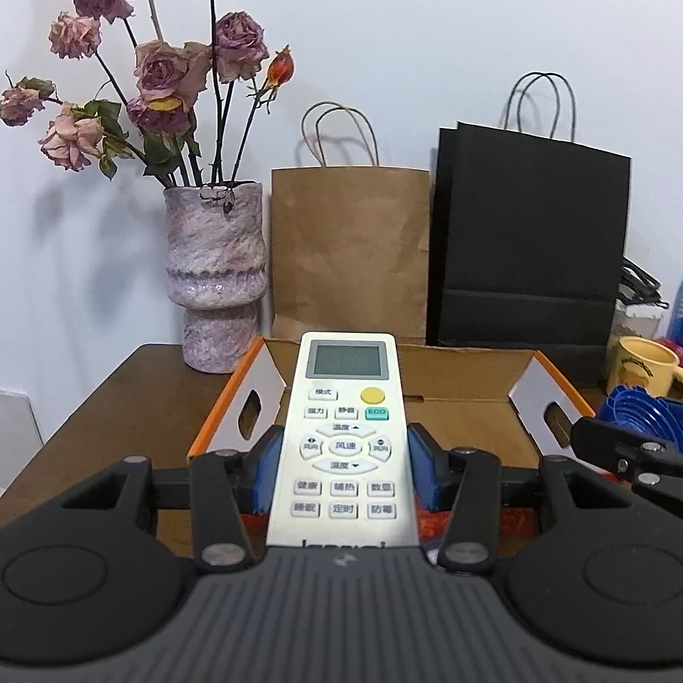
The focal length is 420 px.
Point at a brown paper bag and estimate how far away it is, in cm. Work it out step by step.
Location: (349, 255)
Edges: (271, 220), (428, 224)
Span in the image = sqrt((428 - 271)**2 + (224 - 220)**2) = 157 px
Physical span ~ 20.4 cm
Depth = focal length * physical span / span in the image = 420 * 20.4 / 157 = 54.6 cm
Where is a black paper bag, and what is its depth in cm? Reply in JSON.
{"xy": [527, 244], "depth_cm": 46.2}
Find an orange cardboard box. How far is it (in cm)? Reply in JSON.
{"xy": [461, 405], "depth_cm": 47.5}
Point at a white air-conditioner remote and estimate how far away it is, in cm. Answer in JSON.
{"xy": [347, 438], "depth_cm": 14.4}
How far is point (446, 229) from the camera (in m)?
0.47
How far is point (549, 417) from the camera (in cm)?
38.9
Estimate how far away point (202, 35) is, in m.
0.46
